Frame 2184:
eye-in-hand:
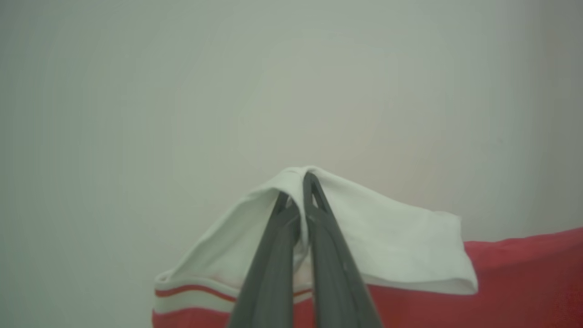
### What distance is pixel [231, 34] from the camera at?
0.258 metres

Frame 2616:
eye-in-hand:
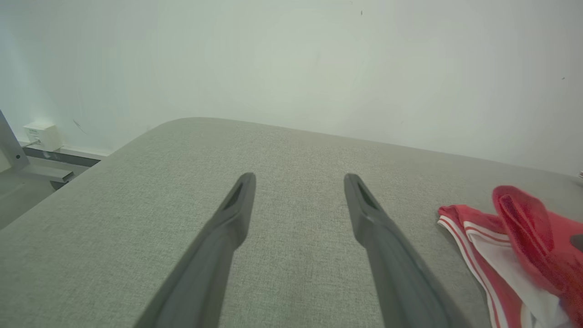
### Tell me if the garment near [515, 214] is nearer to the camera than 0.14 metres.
no

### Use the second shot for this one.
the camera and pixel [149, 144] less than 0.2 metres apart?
no

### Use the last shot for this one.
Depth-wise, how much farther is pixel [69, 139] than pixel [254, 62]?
0.161 metres

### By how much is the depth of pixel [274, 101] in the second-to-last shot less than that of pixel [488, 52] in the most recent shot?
0.248 metres

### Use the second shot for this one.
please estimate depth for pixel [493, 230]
0.225 metres

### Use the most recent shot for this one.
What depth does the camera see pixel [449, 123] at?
0.622 metres

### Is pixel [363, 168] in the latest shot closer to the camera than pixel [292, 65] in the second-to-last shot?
no

